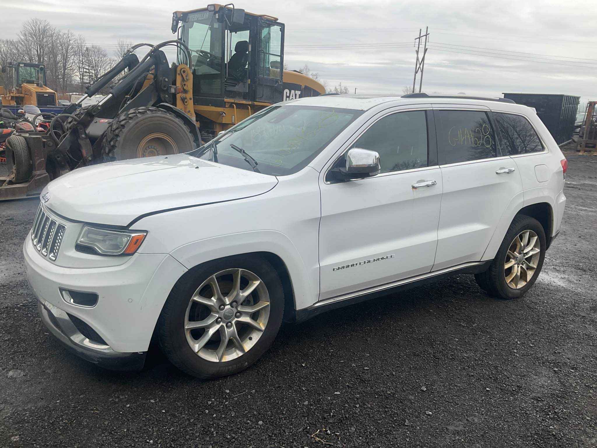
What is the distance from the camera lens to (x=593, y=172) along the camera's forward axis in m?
16.2

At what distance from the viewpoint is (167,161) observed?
12.8 ft

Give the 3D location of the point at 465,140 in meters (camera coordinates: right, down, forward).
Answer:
(1.45, -0.72, 4.27)

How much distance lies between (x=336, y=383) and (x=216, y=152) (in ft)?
6.85

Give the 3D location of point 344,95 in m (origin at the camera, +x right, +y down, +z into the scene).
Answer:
(0.40, -1.13, 4.36)

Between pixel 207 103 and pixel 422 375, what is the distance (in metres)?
7.74

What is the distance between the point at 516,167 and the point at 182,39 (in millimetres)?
7743

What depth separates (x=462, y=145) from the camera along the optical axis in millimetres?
4230

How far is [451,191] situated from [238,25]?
6.68m

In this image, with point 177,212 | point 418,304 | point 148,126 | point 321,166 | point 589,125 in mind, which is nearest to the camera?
point 177,212

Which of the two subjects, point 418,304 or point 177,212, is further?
point 418,304

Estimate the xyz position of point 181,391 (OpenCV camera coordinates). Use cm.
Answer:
(-72, 103, 306)

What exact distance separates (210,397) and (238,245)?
95 cm

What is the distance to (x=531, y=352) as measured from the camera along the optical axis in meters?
3.82

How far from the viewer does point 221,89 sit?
9648 millimetres

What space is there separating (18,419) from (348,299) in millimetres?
2184

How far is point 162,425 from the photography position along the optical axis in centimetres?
273

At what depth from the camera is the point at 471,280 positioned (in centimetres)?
550

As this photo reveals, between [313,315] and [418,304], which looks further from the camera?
[418,304]

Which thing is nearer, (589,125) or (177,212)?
(177,212)

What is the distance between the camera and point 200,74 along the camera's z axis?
385 inches

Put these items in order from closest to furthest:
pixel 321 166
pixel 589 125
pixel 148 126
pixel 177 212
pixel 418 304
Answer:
1. pixel 177 212
2. pixel 321 166
3. pixel 418 304
4. pixel 148 126
5. pixel 589 125

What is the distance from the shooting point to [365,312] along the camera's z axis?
14.4 feet
